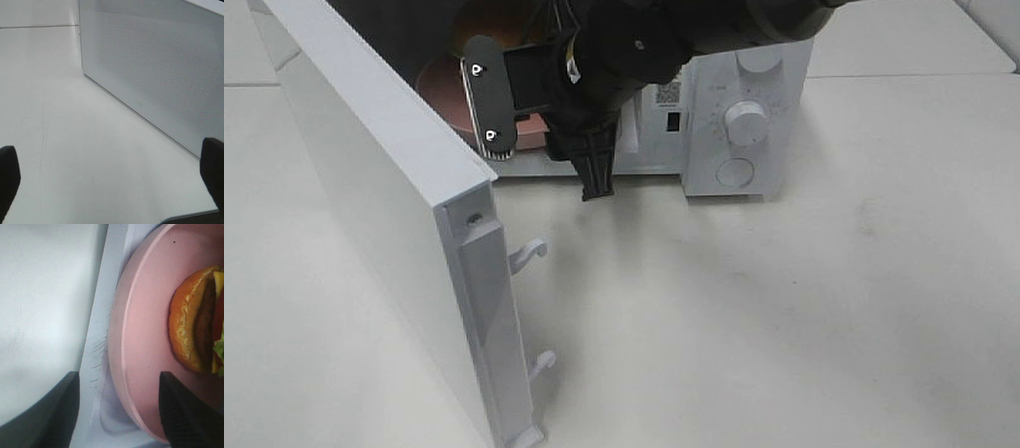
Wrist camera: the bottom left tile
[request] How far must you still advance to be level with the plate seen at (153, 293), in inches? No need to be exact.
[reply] 4 in or so.
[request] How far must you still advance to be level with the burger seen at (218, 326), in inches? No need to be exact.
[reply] 3 in or so.
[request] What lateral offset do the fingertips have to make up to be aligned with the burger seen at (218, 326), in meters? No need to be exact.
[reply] 0.09 m to the right, approximately.
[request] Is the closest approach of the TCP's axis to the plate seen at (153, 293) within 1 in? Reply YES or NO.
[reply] NO
